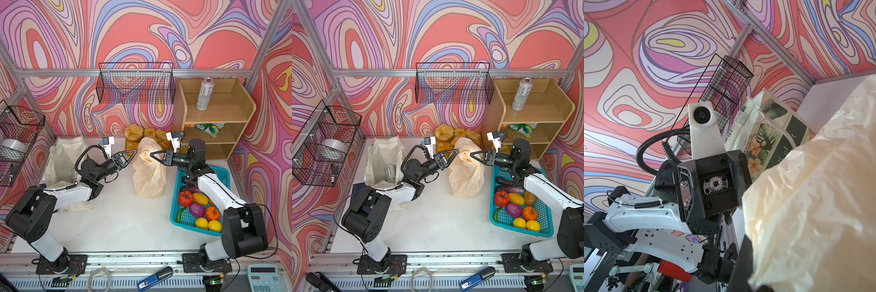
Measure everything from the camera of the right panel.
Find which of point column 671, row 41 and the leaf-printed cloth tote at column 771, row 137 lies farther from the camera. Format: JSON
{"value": "point column 671, row 41"}
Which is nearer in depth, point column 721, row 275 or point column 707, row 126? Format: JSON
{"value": "point column 707, row 126"}
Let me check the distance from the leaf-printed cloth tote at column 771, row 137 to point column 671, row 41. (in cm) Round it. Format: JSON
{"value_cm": 57}
